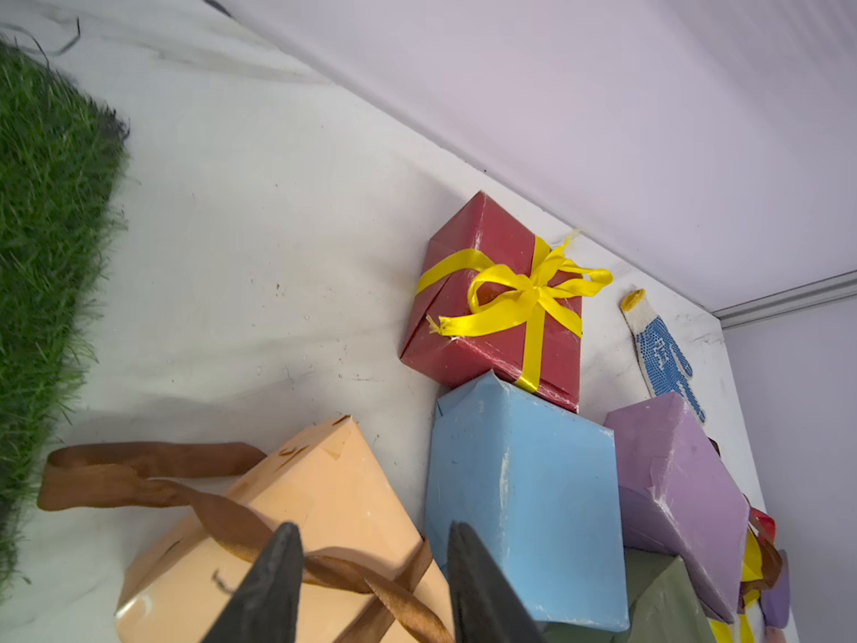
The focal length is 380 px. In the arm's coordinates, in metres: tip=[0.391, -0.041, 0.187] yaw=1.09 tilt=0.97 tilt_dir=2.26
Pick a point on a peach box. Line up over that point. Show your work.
Peach box: pixel (328, 493)
Where the gripper would land: (245, 518)
Offset right in the picture ≈ 0.027 m
Offset up in the picture ≈ 0.012 m
Picture right, in the arm's axes = (cos(yaw), sin(yaw)) = (cos(1.09), sin(1.09)) = (0.462, 0.887)
Picture up, in the arm's axes = (-sin(yaw), cos(yaw)) = (-0.887, 0.462)
Move = offset right × picture right + offset up × picture up = 0.027 × (0.462, 0.887) + 0.012 × (-0.887, 0.462) = (0.002, 0.029) m
New position = tip + move = (0.391, -0.041) + (0.002, 0.029) = (0.393, -0.012) m
Length of the move = √(0.002² + 0.029²) = 0.029 m
Already lined up (within 0.02 m)? 0.029 ≥ 0.02, so no
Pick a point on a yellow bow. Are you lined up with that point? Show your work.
Yellow bow: pixel (527, 297)
Where the gripper would land: (245, 518)
Offset right in the picture ≈ 0.169 m
Offset up in the picture ≈ 0.141 m
Picture right, in the arm's axes = (cos(yaw), sin(yaw)) = (cos(1.09), sin(1.09)) = (0.462, 0.887)
Picture up, in the arm's axes = (-sin(yaw), cos(yaw)) = (-0.887, 0.462)
Move = offset right × picture right + offset up × picture up = 0.169 × (0.462, 0.887) + 0.141 × (-0.887, 0.462) = (-0.047, 0.215) m
New position = tip + move = (0.391, -0.041) + (-0.047, 0.215) = (0.344, 0.174) m
Length of the move = √((-0.047)² + 0.215²) = 0.220 m
Lined up (within 0.02 m)? 0.220 ≥ 0.02, so no
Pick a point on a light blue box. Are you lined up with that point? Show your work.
Light blue box: pixel (521, 505)
Where the gripper would land: (245, 518)
Offset right in the picture ≈ 0.154 m
Offset up in the picture ≈ 0.006 m
Picture right, in the arm's axes = (cos(yaw), sin(yaw)) = (cos(1.09), sin(1.09)) = (0.462, 0.887)
Picture up, in the arm's axes = (-sin(yaw), cos(yaw)) = (-0.887, 0.462)
Move = offset right × picture right + offset up × picture up = 0.154 × (0.462, 0.887) + 0.006 × (-0.887, 0.462) = (0.066, 0.139) m
New position = tip + move = (0.391, -0.041) + (0.066, 0.139) = (0.457, 0.098) m
Length of the move = √(0.066² + 0.139²) = 0.154 m
Lined up (within 0.02 m)? 0.154 ≥ 0.02, so no
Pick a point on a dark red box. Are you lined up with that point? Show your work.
Dark red box: pixel (486, 343)
Where the gripper would land: (245, 518)
Offset right in the picture ≈ 0.136 m
Offset up in the picture ≈ 0.105 m
Picture right, in the arm's axes = (cos(yaw), sin(yaw)) = (cos(1.09), sin(1.09)) = (0.462, 0.887)
Picture up, in the arm's axes = (-sin(yaw), cos(yaw)) = (-0.887, 0.462)
Move = offset right × picture right + offset up × picture up = 0.136 × (0.462, 0.887) + 0.105 × (-0.887, 0.462) = (-0.030, 0.169) m
New position = tip + move = (0.391, -0.041) + (-0.030, 0.169) = (0.361, 0.128) m
Length of the move = √((-0.030)² + 0.169²) = 0.172 m
Lined up (within 0.02 m)? 0.172 ≥ 0.02, so no
